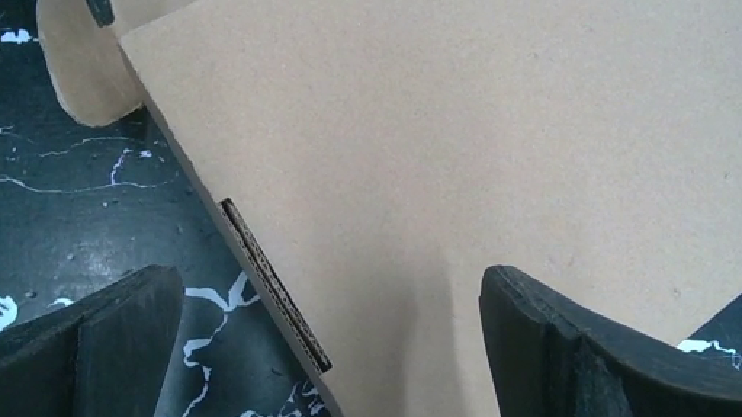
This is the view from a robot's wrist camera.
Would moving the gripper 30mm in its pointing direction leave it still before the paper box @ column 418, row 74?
Yep
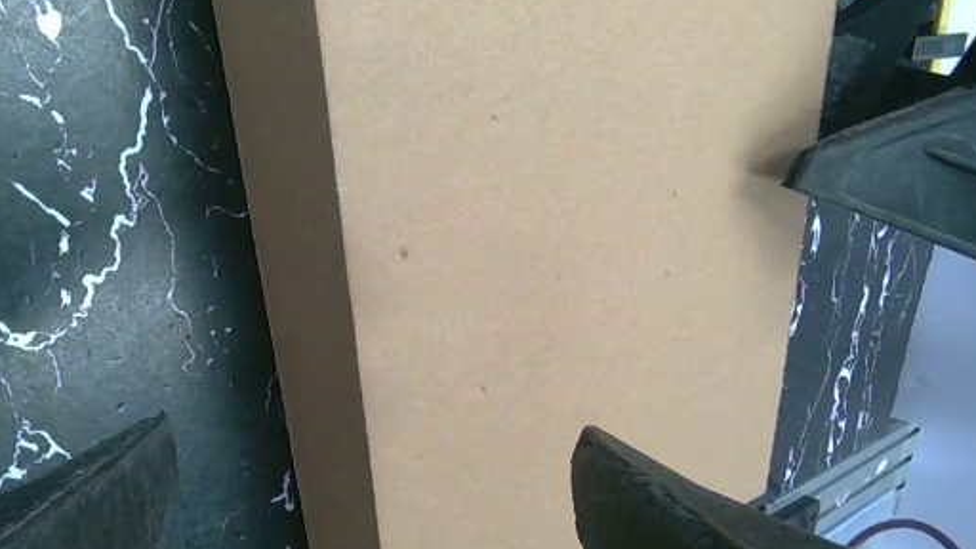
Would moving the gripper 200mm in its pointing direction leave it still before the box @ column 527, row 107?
Nope
